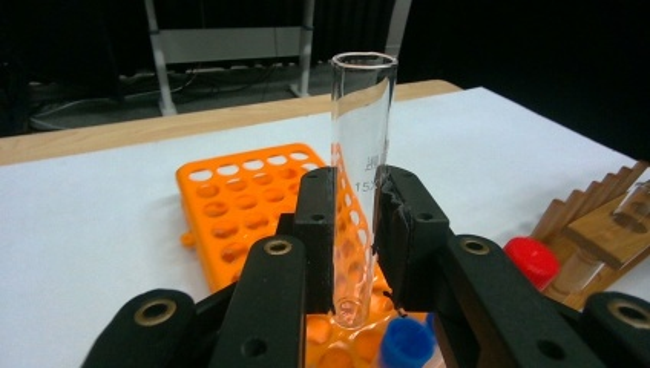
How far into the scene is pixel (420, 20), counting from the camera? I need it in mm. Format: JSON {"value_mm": 1416}
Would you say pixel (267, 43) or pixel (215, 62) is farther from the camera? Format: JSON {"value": "pixel (215, 62)"}
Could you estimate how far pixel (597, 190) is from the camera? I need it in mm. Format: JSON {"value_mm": 288}
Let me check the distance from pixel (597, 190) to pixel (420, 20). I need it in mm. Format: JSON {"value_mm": 1343}
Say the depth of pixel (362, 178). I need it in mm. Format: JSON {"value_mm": 78}
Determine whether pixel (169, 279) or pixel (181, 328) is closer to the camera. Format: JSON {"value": "pixel (181, 328)"}
